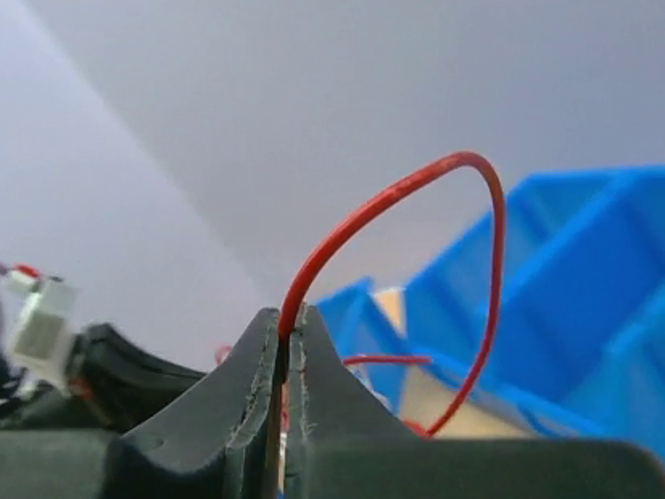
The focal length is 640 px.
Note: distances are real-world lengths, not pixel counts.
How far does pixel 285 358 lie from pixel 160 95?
93.3 centimetres

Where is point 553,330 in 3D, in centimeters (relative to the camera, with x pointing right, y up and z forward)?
(18.4, -6.8, 53.8)

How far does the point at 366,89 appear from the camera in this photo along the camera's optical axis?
795 millimetres

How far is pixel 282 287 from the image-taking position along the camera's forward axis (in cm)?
113.0

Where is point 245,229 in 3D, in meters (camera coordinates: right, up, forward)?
(-0.148, 0.034, 1.079)

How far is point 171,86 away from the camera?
37.26 inches

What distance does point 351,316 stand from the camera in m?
0.69

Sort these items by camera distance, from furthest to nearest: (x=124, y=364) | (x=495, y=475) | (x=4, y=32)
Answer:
1. (x=4, y=32)
2. (x=124, y=364)
3. (x=495, y=475)

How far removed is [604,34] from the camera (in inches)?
24.71

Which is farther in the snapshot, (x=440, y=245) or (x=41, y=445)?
(x=440, y=245)

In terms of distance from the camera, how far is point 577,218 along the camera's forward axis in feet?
1.83

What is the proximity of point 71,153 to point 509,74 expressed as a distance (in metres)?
0.65

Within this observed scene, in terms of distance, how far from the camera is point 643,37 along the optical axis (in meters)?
0.61

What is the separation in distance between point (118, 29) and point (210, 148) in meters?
0.22

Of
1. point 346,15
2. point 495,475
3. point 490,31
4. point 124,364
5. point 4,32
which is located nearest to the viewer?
point 495,475

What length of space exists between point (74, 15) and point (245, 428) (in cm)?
102.1

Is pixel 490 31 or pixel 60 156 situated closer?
pixel 490 31

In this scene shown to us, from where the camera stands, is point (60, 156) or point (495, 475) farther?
point (60, 156)

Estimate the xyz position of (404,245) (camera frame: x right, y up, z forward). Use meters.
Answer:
(0.105, 0.006, 0.933)

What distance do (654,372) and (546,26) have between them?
0.39 meters

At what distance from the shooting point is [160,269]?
3.329 feet

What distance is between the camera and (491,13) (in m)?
0.67

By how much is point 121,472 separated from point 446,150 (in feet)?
2.59
